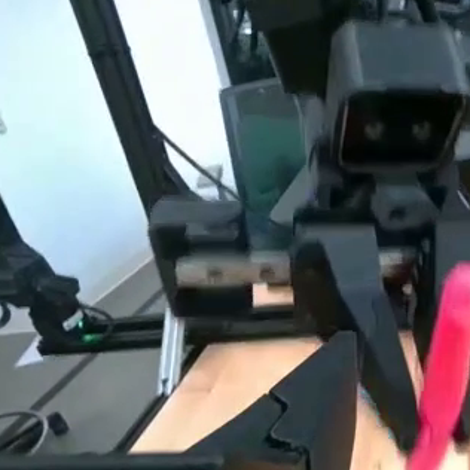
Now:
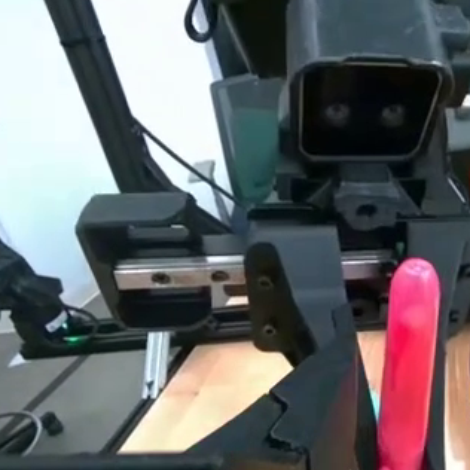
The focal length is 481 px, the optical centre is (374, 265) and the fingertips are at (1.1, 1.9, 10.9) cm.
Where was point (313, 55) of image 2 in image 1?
[357, 83]
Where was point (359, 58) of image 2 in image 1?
[397, 86]
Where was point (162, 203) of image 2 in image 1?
[221, 206]
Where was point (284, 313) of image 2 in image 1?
[328, 303]
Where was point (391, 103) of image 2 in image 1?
[420, 120]
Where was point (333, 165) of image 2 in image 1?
[369, 176]
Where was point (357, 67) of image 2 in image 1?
[395, 93]
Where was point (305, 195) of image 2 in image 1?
[343, 201]
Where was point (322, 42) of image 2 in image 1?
[364, 73]
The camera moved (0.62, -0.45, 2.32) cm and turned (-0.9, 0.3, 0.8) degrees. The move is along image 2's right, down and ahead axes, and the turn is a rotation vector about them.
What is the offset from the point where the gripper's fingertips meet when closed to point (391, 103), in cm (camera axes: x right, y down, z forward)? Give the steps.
Same point in image 1: (420, 120)
Lens distortion: too large to triangulate
Depth by eye: about 15.4 cm
Right of the camera = (x - centre x) * depth / focal length = (391 - 374) * 15.4 / 481 = 0.5 cm
Down from the camera = (y - centre y) * depth / focal length = (103 - 265) * 15.4 / 481 = -5.2 cm
From the fingertips = (right, down, depth) - fingertips = (0.5, -5.2, 15.4) - (1.1, 1.9, 10.9) = (-0.6, -7.1, 4.5) cm
If I closed now, would that point be between the fingertips? no
